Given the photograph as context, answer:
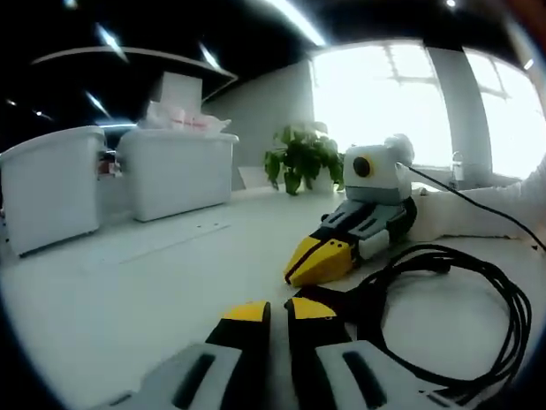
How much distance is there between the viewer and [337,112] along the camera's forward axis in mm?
2083

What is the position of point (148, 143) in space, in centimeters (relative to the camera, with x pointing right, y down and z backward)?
(-32.1, -15.9, -38.4)

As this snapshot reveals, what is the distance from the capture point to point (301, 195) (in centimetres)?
73.1

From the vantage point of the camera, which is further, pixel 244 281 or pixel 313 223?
pixel 313 223

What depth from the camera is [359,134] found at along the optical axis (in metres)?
1.992

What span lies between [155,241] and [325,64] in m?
2.837

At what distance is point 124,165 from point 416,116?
99.84 inches

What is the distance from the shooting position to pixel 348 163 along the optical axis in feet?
0.661

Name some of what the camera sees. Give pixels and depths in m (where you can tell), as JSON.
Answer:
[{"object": "black data cable", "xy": [486, 321]}, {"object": "white desktop", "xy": [150, 277], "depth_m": 0.163}]

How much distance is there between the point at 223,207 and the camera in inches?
23.33

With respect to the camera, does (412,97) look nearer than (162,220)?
No

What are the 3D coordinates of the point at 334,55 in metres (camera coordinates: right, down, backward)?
(0.830, -2.113, -1.881)

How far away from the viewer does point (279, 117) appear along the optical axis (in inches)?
101.25

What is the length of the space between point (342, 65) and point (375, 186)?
264.9 centimetres

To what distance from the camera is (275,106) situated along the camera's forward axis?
2579 millimetres

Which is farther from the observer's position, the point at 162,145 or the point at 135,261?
the point at 162,145

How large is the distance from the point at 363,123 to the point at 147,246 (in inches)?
93.58

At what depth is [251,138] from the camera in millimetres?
2923
